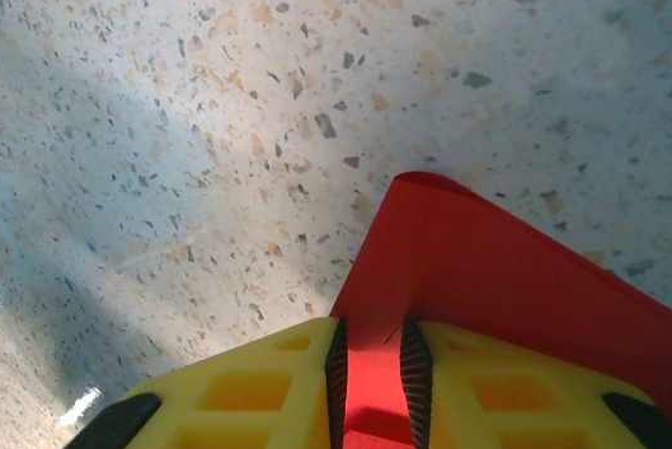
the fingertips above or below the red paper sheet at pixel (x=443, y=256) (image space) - below
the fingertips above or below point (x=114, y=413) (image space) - above
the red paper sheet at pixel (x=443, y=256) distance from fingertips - 24 millimeters
